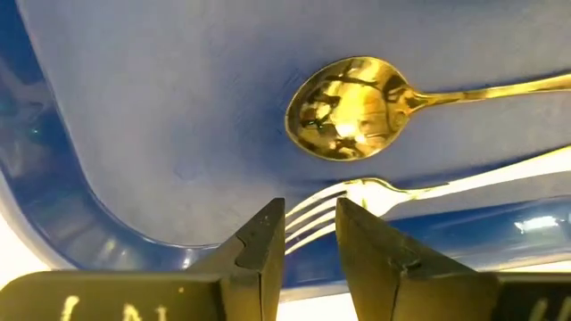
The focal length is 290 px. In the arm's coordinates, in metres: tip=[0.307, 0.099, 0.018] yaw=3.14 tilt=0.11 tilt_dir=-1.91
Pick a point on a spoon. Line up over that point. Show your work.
Spoon: at (353, 105)
Spot straight below the gripper: (309, 195)
Offset right in the image ≈ 0.016 m
Offset up in the image ≈ 0.040 m
Image right, in the arm's axes = (cos(yaw), sin(yaw)) = (cos(3.14), sin(3.14)) = (-1.000, 0.002)
Image up, in the arm's axes = (-sin(yaw), cos(yaw)) = (-0.002, -1.000)
Move = offset right · image right + offset up · image up = 0.016 · (-1.000, 0.002) + 0.040 · (-0.002, -1.000) = (-0.016, -0.040) m
Goal = tip + move = (0.307, 0.099) + (-0.016, -0.040) = (0.291, 0.059) m
Distance to move = √((-0.016)² + (-0.040)²) = 0.043 m
Lined up to begin with (within 0.02 m)? 0.043 ≥ 0.02, so no
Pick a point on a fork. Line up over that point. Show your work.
Fork: at (369, 191)
Spot straight below the gripper: (309, 195)
Offset right in the image ≈ 0.026 m
Offset up in the image ≈ 0.003 m
Image right, in the arm's axes = (cos(yaw), sin(yaw)) = (cos(3.14), sin(3.14)) = (-1.000, 0.002)
Image up, in the arm's axes = (-sin(yaw), cos(yaw)) = (-0.002, -1.000)
Move = offset right · image right + offset up · image up = 0.026 · (-1.000, 0.002) + 0.003 · (-0.002, -1.000) = (-0.026, -0.003) m
Goal = tip + move = (0.307, 0.099) + (-0.026, -0.003) = (0.281, 0.096) m
Distance to move = √((-0.026)² + (-0.003)²) = 0.026 m
Lined up to begin with (within 0.02 m)? 0.026 ≥ 0.02, so no
